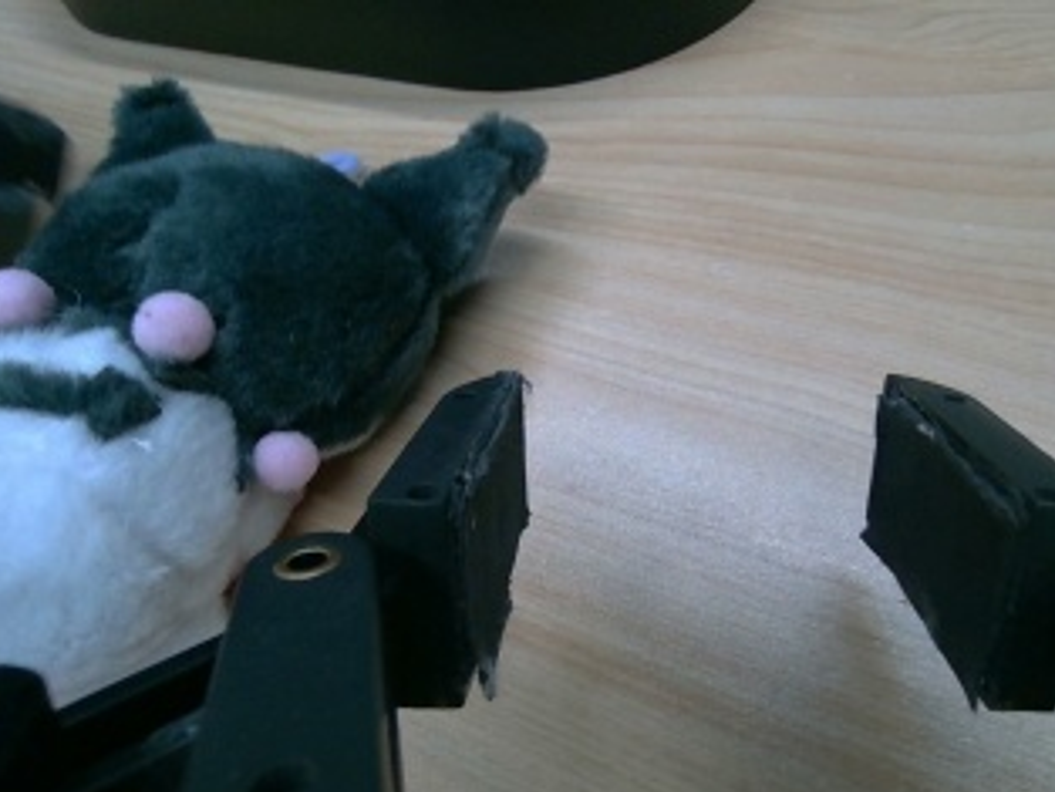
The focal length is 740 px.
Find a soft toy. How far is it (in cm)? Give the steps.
Position in the image: (197, 355)
Edges: (28, 249), (316, 467)
Size in pixels = √((316 - 28)² + (467 - 249)²) = 361 px
Physical size ≈ 5.6 cm
Depth = focal length · physical size / size in pixels = 740 · 5.6 / 361 = 11.5 cm
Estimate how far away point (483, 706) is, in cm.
11.5
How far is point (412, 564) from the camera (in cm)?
7.1
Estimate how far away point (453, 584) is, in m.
0.072
